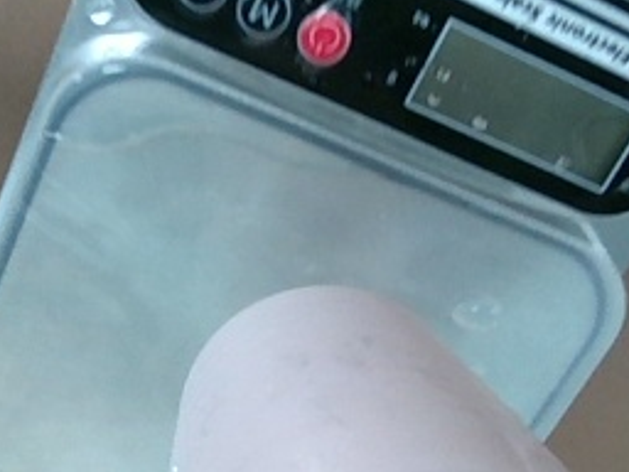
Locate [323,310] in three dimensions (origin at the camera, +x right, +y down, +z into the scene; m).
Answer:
(0.001, 0.016, 0.207)

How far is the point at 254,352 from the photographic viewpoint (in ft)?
0.64

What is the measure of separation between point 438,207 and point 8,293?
101 mm

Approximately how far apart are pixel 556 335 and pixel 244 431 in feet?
0.34

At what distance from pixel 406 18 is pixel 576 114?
0.147 feet

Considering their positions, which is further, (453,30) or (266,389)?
(453,30)

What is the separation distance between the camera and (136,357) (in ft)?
0.75

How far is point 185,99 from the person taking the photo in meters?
0.20

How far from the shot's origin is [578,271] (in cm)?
22.9

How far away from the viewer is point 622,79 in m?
0.21

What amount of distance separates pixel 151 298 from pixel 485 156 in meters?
0.08

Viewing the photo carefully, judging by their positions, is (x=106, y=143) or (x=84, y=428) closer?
(x=106, y=143)

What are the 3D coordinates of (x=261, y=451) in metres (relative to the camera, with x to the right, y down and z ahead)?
(-0.009, 0.034, 0.150)

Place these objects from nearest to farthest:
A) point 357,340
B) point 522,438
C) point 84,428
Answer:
point 522,438 < point 357,340 < point 84,428

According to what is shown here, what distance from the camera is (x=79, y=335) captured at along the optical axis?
22.4 centimetres

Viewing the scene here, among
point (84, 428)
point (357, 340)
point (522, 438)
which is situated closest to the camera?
point (522, 438)

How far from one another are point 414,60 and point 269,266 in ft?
0.19

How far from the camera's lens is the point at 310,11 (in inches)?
7.95

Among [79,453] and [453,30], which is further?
[79,453]

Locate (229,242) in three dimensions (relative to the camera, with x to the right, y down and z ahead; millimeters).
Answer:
(-20, 1, 217)

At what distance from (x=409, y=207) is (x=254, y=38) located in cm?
5.2

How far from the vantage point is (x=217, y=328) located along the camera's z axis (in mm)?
226

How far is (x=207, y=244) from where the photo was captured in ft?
0.71
